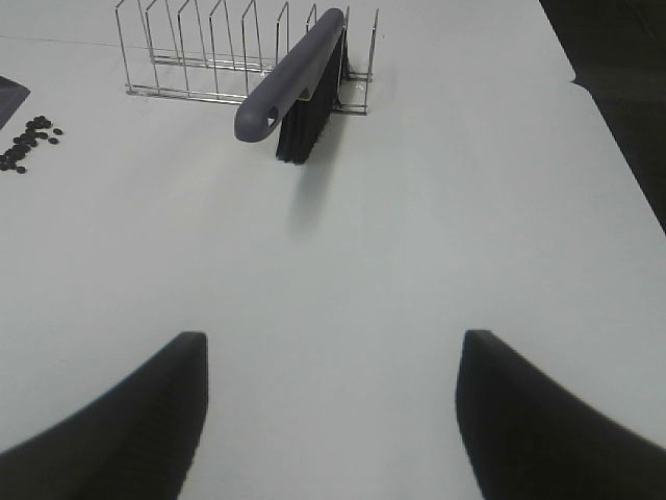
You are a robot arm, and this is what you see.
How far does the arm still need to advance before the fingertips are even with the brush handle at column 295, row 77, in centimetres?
37.9 centimetres

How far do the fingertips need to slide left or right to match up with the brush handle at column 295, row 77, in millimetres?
left: 26 millimetres

